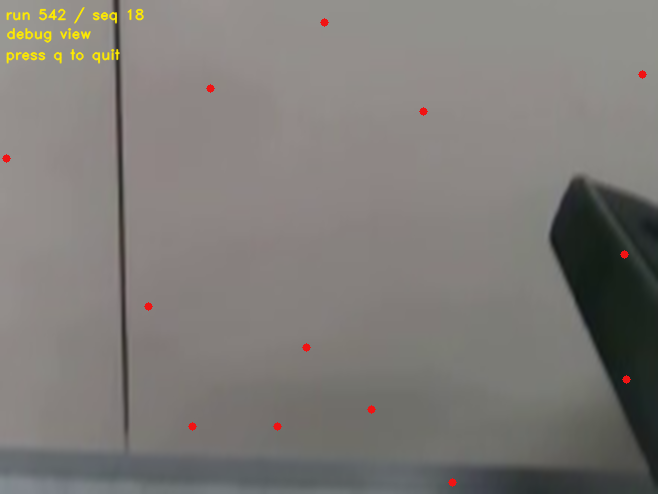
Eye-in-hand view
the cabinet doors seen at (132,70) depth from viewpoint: 50.6 centimetres
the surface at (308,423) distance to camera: 73.8 centimetres
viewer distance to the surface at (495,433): 76.1 centimetres
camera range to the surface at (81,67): 50.1 centimetres
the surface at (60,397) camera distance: 69.2 centimetres
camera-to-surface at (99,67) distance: 50.2 centimetres
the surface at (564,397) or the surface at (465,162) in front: The surface at (465,162)
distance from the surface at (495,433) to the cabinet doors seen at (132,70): 41.1 centimetres
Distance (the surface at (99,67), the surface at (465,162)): 21.3 centimetres
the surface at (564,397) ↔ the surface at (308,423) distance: 18.2 centimetres
